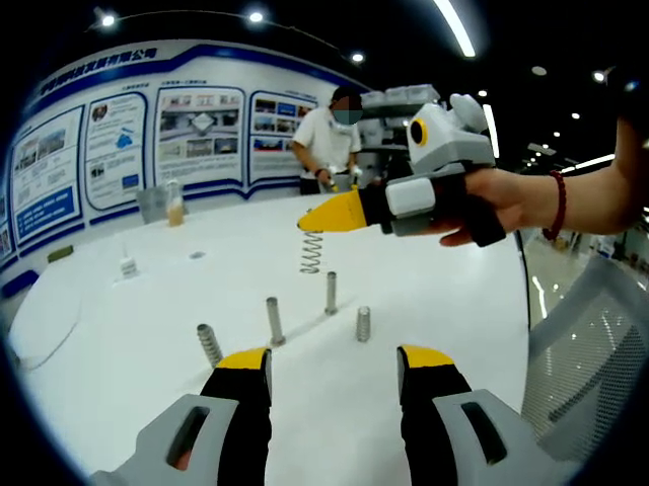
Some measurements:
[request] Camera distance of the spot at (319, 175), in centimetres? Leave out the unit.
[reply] 141.5
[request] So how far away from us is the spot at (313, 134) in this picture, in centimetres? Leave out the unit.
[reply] 141.4
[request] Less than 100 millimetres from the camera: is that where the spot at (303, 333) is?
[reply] no
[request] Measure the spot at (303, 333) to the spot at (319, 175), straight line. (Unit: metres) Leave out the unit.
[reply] 1.322
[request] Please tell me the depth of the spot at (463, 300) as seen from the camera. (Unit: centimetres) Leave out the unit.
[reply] 29.4
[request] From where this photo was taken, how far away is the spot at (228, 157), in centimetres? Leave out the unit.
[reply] 189.8
